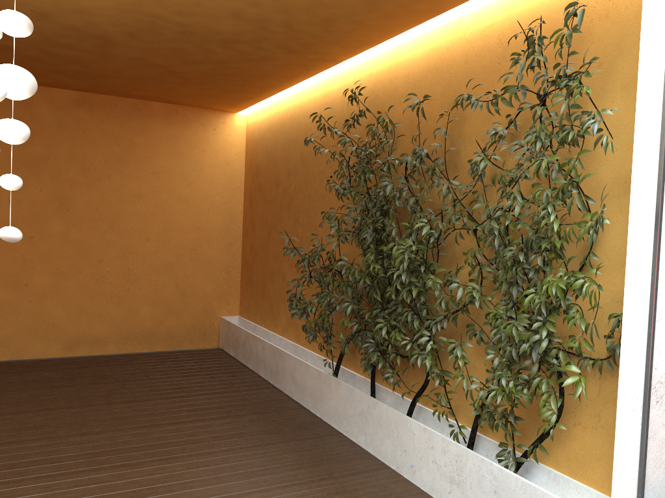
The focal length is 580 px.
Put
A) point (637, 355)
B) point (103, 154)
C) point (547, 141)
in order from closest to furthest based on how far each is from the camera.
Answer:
point (637, 355), point (547, 141), point (103, 154)

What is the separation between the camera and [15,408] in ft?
15.5

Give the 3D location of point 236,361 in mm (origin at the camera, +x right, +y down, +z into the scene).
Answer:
(-1101, 1295, 6621)

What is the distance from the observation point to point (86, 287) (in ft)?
21.6

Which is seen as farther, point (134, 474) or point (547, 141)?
point (134, 474)

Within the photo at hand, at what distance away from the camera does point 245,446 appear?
162 inches

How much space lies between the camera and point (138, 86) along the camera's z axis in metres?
6.08

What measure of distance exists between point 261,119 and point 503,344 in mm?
4736

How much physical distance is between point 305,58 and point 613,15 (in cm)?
263

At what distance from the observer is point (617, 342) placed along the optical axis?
8.79 feet

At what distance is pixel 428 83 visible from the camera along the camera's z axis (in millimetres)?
4003

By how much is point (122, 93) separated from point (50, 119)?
0.82 metres

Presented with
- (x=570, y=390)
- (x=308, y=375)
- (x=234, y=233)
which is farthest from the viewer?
(x=234, y=233)

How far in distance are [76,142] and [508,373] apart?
218 inches

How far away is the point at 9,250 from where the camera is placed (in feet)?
20.4

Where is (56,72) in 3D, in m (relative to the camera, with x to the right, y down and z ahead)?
(-2.71, -1.73, 5.65)

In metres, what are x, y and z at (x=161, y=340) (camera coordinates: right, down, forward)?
(-2.09, 1.12, 7.02)

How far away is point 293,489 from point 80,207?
14.6 feet

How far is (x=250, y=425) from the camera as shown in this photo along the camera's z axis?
4.56 meters

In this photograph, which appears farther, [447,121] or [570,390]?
[447,121]

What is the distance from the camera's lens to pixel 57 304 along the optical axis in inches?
255

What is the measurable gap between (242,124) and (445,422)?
4901 mm

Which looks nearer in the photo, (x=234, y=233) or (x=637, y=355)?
(x=637, y=355)
